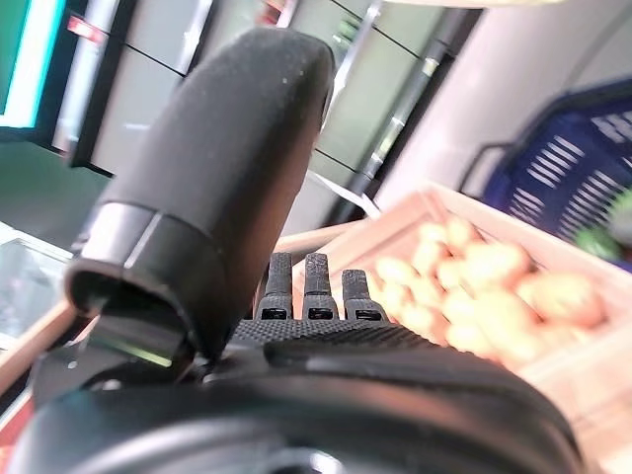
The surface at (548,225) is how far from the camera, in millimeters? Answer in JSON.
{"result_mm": 608}
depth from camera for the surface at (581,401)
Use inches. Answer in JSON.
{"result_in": 9.9}
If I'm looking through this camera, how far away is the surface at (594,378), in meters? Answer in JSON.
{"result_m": 0.245}
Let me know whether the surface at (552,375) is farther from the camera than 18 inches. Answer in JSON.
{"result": false}
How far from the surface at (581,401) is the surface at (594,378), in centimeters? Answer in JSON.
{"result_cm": 2.4}
